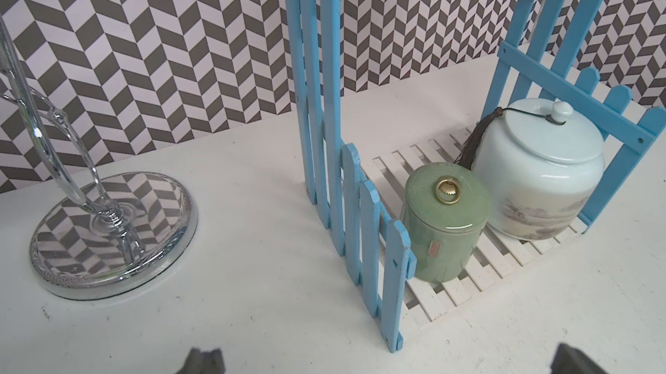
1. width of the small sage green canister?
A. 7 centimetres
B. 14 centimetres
A
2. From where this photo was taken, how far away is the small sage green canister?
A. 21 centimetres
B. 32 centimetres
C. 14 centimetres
B
